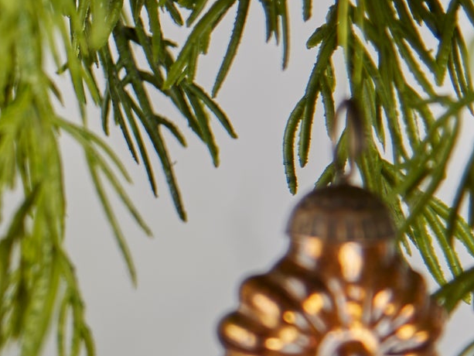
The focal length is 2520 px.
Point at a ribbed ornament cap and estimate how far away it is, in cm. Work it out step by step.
Location: (342, 216)
Opposite edges: (291, 214), (391, 219)
Size in pixels = sqrt((391 - 291)^2 + (219 - 214)^2) = 100 px
Actual size ≈ 1.3 cm
Distance from the camera = focal length * actual size / size in pixels = 2520 * 1.3 / 100 = 32.8 cm
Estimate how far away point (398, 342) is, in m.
0.317
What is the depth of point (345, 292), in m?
0.317
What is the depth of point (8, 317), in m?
0.332
